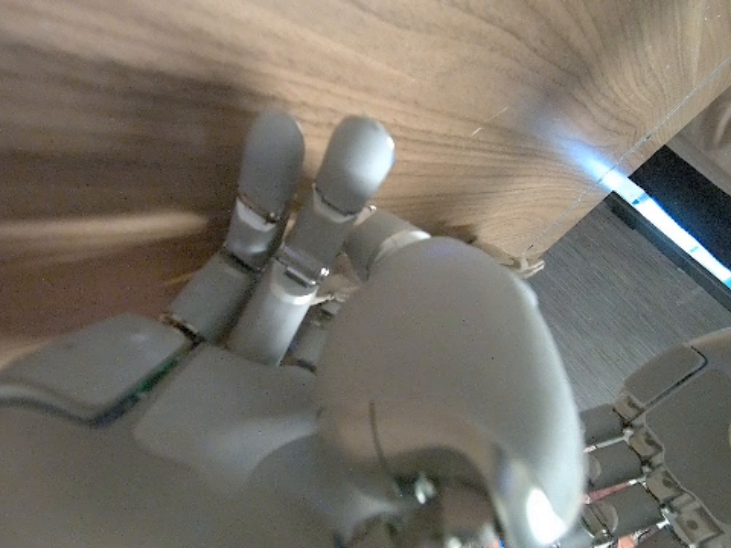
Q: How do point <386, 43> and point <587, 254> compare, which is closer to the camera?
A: Point <386, 43>
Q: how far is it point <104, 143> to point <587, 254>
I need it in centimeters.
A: 242.1 centimetres
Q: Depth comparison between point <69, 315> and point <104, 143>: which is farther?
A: Point <69, 315>
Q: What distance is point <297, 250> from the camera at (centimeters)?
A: 9.2 centimetres
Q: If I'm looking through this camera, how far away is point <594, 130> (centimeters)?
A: 29.9 centimetres
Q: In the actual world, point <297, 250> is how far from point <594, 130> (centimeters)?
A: 31.1 centimetres
